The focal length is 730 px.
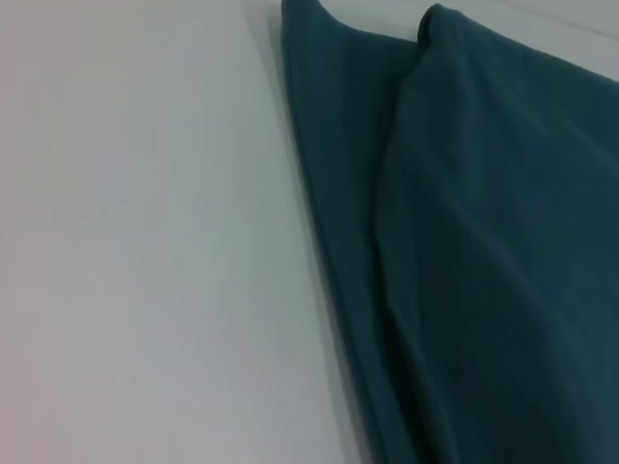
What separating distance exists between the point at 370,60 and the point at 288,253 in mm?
104

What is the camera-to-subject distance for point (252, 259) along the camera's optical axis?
0.727 ft

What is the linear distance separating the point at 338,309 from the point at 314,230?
0.093 feet

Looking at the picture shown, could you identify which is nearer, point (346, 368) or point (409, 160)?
point (346, 368)

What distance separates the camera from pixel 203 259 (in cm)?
21.4

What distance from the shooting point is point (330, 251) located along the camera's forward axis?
0.235 metres

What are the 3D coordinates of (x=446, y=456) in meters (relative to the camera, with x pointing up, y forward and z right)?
(-0.065, 0.213, 0.040)

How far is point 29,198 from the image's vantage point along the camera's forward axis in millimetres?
201

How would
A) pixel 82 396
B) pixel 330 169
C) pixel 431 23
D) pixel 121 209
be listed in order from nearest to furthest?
1. pixel 82 396
2. pixel 121 209
3. pixel 330 169
4. pixel 431 23

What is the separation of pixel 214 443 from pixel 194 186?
80 mm

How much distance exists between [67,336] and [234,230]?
0.198 ft

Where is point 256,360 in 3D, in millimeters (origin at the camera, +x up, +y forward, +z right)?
(-36, 204, -15)

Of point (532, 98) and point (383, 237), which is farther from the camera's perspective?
point (532, 98)

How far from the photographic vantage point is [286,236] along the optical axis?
0.232 m

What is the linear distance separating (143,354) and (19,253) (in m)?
0.041

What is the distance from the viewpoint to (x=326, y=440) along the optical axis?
200 millimetres

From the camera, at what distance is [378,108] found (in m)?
0.277

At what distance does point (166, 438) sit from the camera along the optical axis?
0.596 ft

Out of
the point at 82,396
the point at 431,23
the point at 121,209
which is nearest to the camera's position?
the point at 82,396

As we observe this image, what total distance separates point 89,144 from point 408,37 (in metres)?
0.161

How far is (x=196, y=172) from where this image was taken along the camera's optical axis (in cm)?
23.0

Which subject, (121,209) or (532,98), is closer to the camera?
(121,209)

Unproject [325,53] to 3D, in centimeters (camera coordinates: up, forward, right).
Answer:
(7.0, 28.5, 0.6)
